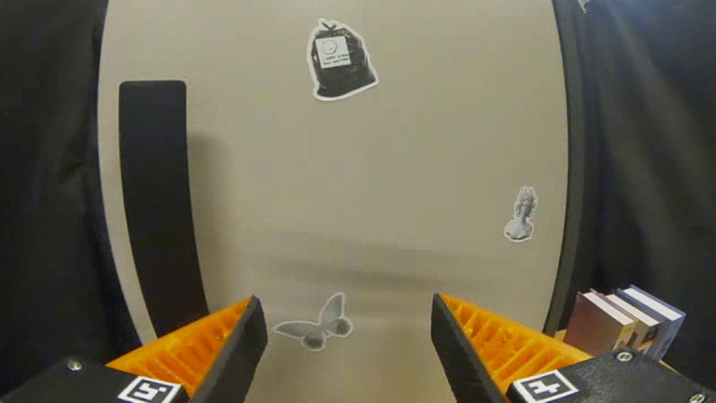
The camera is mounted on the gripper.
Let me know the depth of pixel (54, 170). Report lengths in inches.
Roughly 29.1 inches
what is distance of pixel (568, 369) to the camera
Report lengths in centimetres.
Roughly 7.9 centimetres
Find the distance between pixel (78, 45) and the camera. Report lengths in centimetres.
Roughly 79.7 centimetres
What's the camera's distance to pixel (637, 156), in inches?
Roughly 35.7 inches
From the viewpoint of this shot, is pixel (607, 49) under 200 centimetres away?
Yes
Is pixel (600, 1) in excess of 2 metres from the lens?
No
